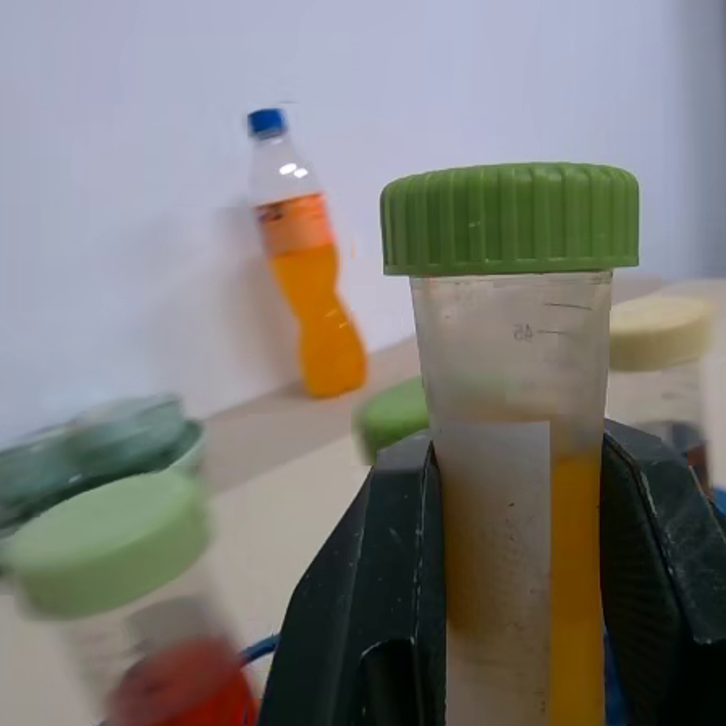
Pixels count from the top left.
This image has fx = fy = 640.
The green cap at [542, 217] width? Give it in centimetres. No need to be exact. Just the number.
1
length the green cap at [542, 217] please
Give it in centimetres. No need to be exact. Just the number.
3
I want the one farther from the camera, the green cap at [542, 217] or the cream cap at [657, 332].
cream cap
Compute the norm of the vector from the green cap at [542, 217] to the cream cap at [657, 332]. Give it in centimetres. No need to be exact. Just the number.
11
